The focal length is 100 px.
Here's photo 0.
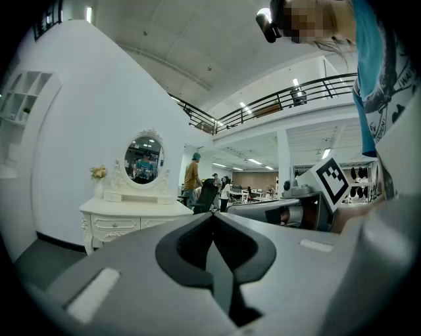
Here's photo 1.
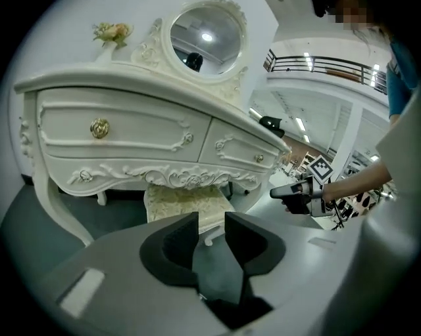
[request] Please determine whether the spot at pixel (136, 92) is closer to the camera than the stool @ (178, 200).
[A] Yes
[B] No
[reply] [A]
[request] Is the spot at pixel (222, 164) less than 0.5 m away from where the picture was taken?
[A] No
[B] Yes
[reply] [B]
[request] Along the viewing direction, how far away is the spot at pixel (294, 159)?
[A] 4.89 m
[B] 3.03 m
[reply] [A]
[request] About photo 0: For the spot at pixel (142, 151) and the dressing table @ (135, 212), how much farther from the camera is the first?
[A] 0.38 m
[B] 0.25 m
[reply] [A]
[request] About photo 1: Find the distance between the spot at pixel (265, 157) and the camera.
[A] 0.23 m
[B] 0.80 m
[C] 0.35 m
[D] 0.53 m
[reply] [C]
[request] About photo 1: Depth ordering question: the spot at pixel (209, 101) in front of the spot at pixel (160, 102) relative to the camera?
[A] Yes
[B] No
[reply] [B]
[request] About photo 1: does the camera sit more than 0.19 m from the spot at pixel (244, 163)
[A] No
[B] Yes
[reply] [B]
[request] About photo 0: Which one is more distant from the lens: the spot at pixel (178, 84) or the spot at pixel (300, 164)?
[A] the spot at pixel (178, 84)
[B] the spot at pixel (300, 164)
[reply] [A]
